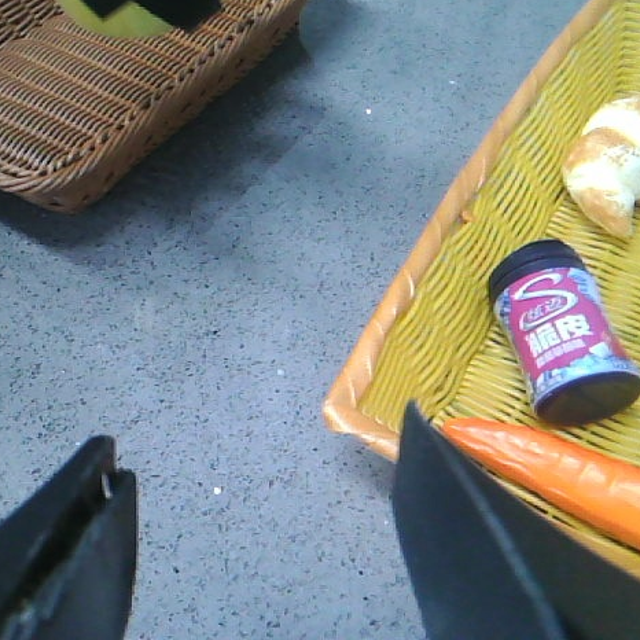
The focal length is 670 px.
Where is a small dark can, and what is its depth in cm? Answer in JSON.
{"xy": [583, 378], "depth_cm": 29.0}
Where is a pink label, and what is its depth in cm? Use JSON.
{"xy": [551, 313], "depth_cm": 31.3}
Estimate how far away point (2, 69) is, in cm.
52.3
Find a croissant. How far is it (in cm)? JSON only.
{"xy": [628, 158], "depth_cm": 37.7}
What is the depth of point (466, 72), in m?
0.520
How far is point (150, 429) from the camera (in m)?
0.343
